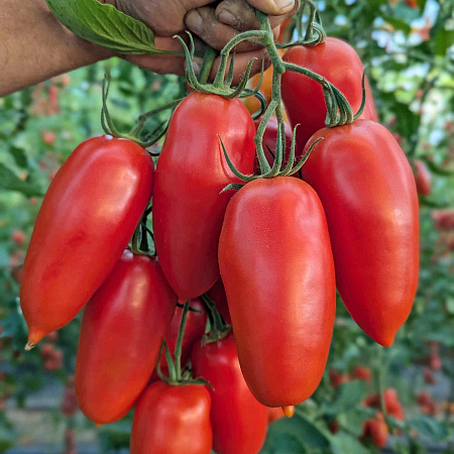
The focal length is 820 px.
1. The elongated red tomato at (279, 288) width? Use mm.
Around 49 mm, I'd say.
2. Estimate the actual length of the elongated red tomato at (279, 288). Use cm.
Probably 10.2 cm.
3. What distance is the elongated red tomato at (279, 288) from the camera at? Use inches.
14.3 in.
